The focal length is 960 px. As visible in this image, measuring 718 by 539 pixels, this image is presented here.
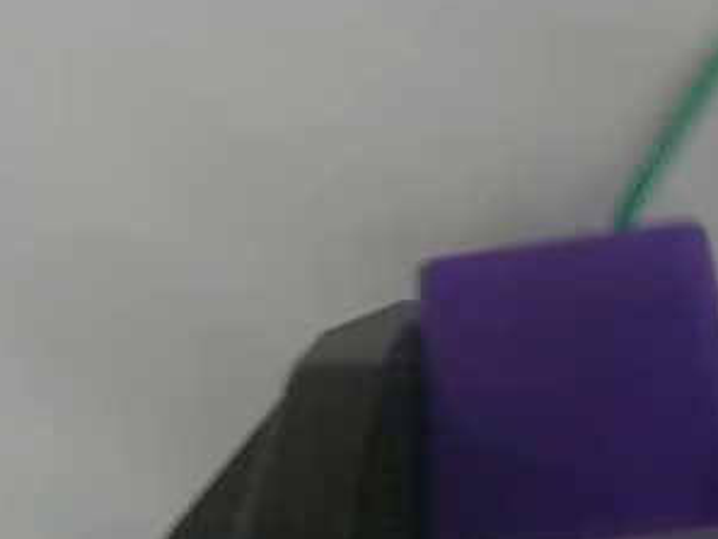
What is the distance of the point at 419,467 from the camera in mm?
86

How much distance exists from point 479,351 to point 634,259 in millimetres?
16

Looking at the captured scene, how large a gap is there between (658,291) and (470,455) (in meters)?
0.022

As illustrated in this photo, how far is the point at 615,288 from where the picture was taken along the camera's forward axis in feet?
0.277

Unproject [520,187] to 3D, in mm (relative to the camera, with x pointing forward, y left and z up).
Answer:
(121, -21, 11)

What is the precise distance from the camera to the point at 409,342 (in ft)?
0.284

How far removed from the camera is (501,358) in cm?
8.6

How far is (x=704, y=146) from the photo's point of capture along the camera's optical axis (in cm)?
11.2

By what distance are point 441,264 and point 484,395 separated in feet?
0.045

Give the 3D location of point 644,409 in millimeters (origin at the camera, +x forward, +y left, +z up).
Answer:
(80, -24, -12)

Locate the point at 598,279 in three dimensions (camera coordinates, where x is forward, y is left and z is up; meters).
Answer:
(0.085, -0.022, -0.001)

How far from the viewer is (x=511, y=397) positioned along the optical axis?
0.085 metres

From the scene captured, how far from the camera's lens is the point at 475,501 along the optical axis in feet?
0.275

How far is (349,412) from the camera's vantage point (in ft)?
0.241

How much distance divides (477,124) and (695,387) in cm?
5.6

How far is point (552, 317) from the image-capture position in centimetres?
8.6
